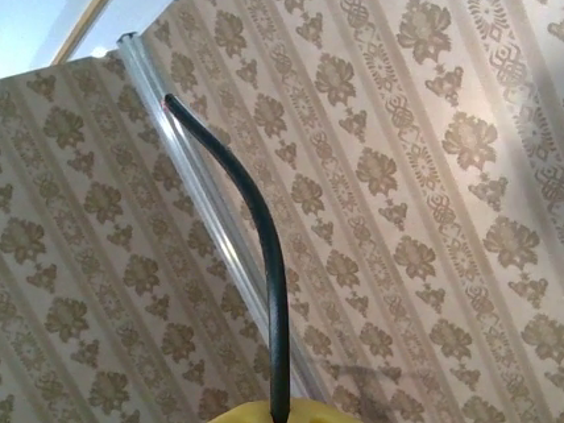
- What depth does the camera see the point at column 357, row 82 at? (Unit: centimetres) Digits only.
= 67.0
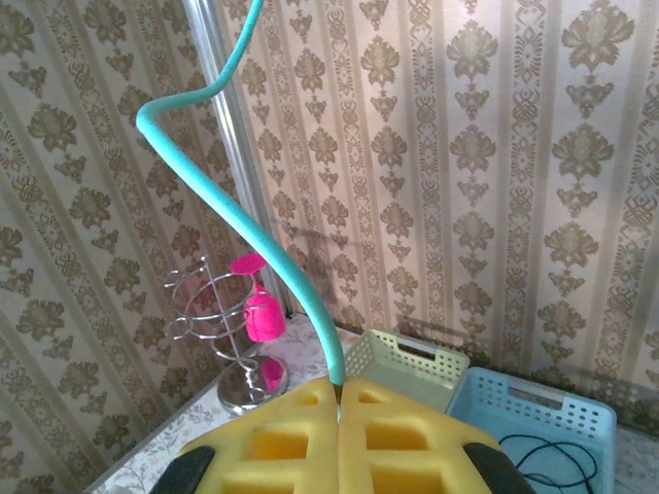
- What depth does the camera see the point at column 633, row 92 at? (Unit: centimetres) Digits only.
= 45.1
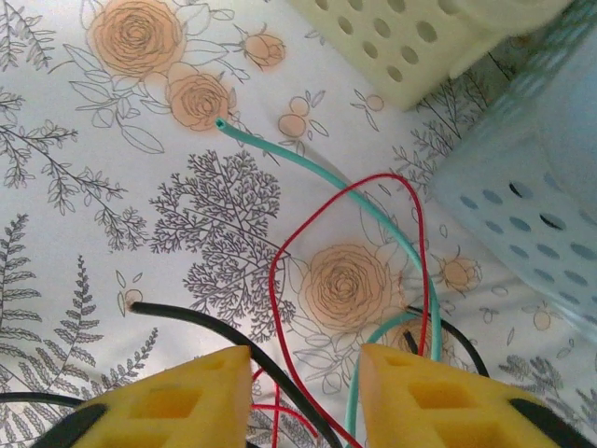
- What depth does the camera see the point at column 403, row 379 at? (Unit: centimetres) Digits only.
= 7.2
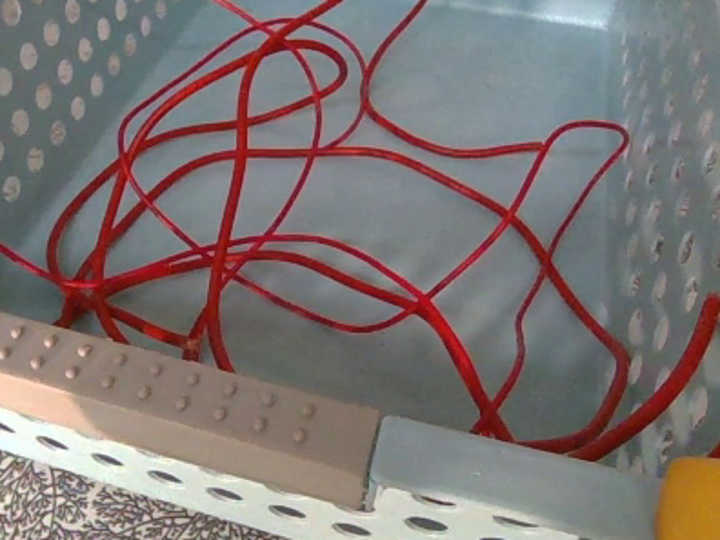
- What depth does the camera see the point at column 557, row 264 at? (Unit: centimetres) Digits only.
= 23.7
